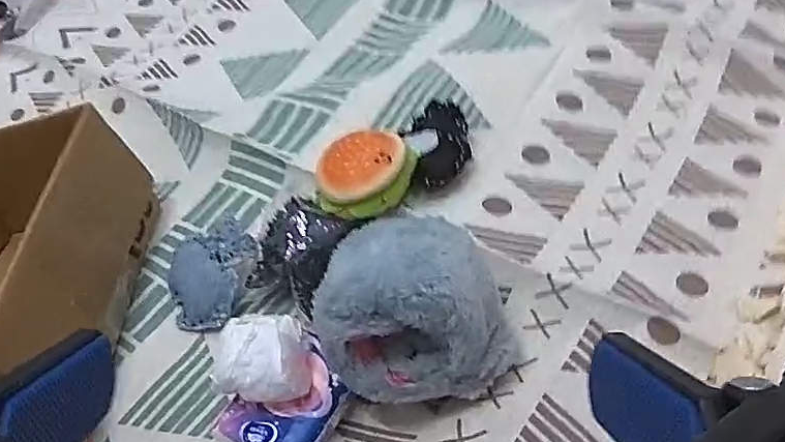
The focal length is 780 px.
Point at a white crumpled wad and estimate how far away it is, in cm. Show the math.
Pixel: (263, 354)
Edge pixels: (212, 360), (307, 360)
Apparent size = 307 - 212 = 95 px
Real size ~ 4.6 cm
Distance = focal length * real size / apparent size = 780 * 4.6 / 95 = 37.8 cm
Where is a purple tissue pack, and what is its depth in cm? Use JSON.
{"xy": [281, 432], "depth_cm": 35.2}
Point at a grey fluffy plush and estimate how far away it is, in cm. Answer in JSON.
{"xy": [416, 307], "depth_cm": 32.2}
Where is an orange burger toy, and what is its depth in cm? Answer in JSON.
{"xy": [364, 170], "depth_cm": 42.2}
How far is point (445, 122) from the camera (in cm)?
46.8
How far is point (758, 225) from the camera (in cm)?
37.7
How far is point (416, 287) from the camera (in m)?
0.323
